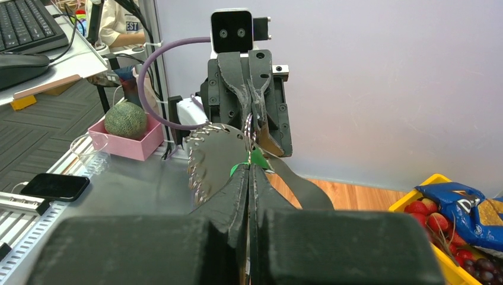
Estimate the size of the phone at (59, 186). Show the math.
True size ≈ 14.7 cm
Edges: (27, 184), (83, 189)
Size in the image = √((83 − 27)² + (189 − 184)²) = 56 px
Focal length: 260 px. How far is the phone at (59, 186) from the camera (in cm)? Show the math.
Depth = focal length × true size / size in the image = 260 × 14.7 / 56 = 68.2 cm
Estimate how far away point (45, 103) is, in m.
2.351
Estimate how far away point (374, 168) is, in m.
0.757
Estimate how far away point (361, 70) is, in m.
0.590
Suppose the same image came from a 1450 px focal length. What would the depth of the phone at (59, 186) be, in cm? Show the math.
Depth = focal length × true size / size in the image = 1450 × 14.7 / 56 = 380.6 cm
